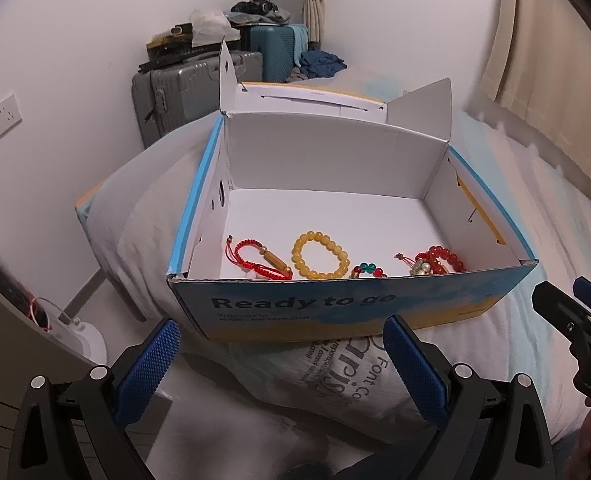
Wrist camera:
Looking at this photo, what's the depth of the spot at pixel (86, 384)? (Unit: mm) I'd say 49 millimeters.
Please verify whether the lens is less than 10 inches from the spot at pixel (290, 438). nope
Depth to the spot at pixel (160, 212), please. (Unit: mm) 327 millimeters from the camera.
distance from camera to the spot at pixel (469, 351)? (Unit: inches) Its depth is about 9.1 inches.
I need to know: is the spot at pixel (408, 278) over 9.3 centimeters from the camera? yep
